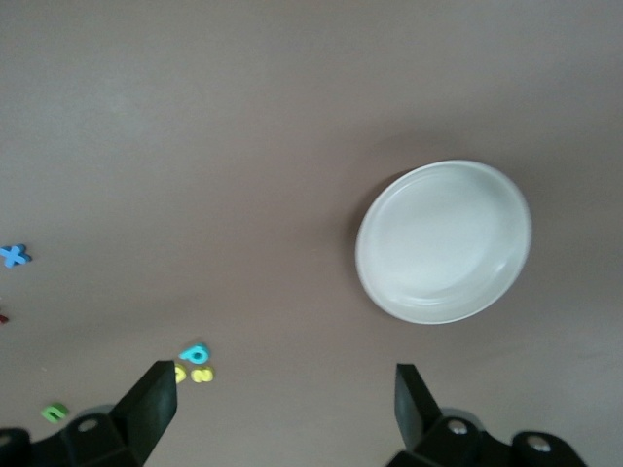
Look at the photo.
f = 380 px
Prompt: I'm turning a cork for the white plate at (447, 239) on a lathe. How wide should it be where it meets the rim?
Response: 7.4 in

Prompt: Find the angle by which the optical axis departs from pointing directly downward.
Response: 19°

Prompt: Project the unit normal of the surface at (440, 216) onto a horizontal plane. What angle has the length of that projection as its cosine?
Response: 90°

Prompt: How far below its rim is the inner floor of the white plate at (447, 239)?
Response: 0.8 in

